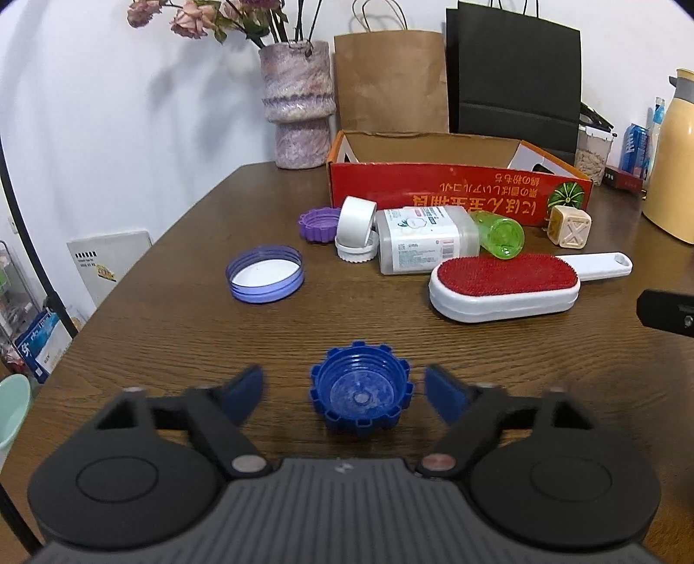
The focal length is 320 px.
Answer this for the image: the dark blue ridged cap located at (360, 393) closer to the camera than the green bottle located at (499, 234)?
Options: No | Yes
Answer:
Yes
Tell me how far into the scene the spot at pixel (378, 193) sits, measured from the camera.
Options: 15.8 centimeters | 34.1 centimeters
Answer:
34.1 centimeters
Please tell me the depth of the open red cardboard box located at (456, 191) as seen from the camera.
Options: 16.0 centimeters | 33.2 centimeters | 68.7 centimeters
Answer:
33.2 centimeters
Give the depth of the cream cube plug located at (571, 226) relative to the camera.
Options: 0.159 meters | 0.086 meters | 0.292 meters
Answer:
0.292 meters
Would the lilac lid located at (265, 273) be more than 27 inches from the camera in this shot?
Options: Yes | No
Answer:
No
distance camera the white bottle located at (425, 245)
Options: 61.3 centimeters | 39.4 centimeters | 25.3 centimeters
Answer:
25.3 centimeters
